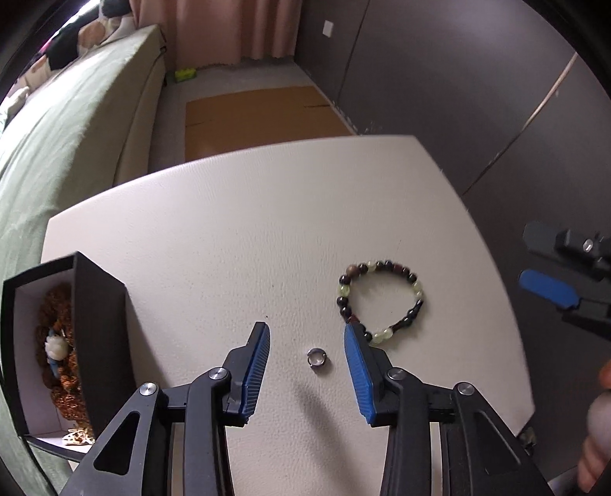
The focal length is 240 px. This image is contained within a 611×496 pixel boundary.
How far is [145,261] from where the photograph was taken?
0.148 m

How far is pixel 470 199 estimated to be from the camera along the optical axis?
20.46 inches

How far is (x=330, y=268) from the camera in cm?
16.7

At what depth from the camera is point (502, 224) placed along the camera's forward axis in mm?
438

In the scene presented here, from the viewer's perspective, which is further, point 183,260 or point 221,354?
point 183,260

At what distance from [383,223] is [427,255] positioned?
4.7 centimetres

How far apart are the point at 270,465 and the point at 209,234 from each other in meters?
0.164

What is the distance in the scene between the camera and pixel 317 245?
0.173 meters

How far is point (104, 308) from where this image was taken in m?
0.100

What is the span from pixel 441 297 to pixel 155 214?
24.0cm

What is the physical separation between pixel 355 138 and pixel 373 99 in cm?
72.6

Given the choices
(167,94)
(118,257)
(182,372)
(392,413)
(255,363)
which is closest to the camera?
(392,413)

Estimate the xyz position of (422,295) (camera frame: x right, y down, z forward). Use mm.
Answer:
(90, 35, 166)

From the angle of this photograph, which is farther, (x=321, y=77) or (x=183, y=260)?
(x=321, y=77)

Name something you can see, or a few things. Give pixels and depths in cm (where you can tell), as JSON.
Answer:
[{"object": "small silver ring", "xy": [315, 357]}, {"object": "white tabletop", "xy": [234, 229], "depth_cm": 16.9}, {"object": "open black jewelry box", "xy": [90, 338]}, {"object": "beaded bracelet", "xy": [380, 299]}]

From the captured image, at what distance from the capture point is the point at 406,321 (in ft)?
0.502

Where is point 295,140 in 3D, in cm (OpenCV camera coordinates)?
(-3.9, -41.9, 86.6)

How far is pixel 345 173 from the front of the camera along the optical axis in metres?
0.208
